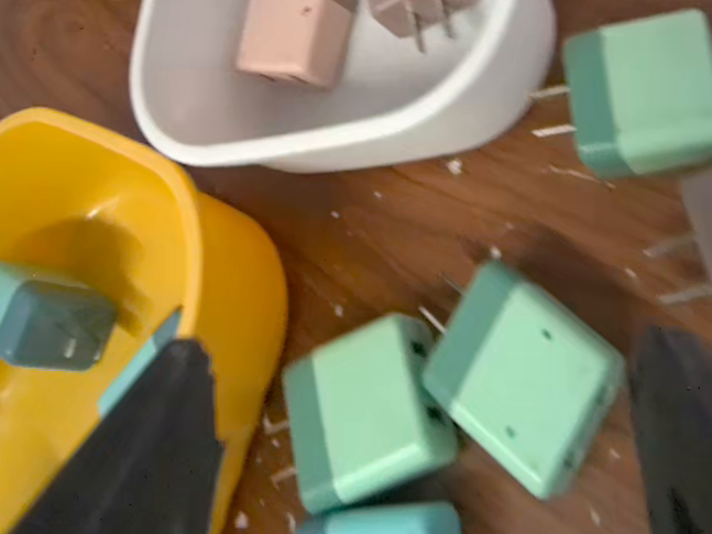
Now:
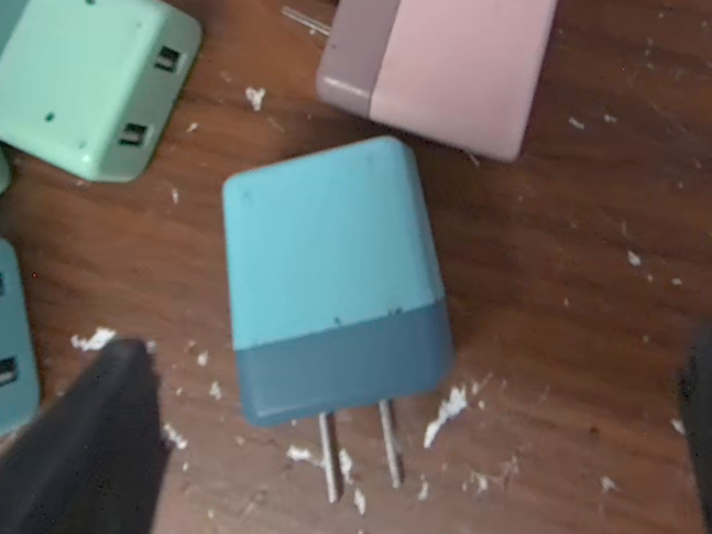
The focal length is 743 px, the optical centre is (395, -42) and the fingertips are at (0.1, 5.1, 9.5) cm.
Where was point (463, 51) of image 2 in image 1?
out of view
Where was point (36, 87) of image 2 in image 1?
[501, 399]
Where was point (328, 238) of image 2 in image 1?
out of view
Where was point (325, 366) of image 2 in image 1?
out of view
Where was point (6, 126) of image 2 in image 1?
[475, 424]
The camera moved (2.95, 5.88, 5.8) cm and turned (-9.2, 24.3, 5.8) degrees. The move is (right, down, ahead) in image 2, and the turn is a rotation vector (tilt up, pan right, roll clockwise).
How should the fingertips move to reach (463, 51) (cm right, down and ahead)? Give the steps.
In image 1: out of view, so can't triangulate
Depth ~ 16.6 cm
Right of the camera ~ 1.5 cm
Down from the camera ~ 1.9 cm
Offset = (right, down, depth) - fingertips = (1.5, 1.9, 16.6) - (0.1, 5.1, 9.5) = (1.4, -3.2, 7.1) cm
Between the fingers? no
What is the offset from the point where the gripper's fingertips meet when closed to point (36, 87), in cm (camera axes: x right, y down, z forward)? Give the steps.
In image 1: (501, 399)
Lens distortion: small
With the camera's turn undone = (501, 399) rotated by (9.2, -24.3, -5.8) degrees = (220, 260)
Disparity in x = 220 - 36 = 184 px
Pixels from centre = 220 - 395 = -175 px
Depth = (focal length * move right - pixels from centre * move ahead) / disparity = (743 * 2.95 - (-175) * 5.8) / 184 = (2191.85 - (-1015)) / 184 = 3206.85 / 184 = 17.4 cm
Right of the camera ~ -8.5 cm
Down from the camera ~ 2.8 cm
Offset = (right, down, depth) - fingertips = (-8.5, 2.8, 17.4) - (0.1, 5.1, 9.5) = (-8.6, -2.3, 7.9) cm
Between the fingers? no
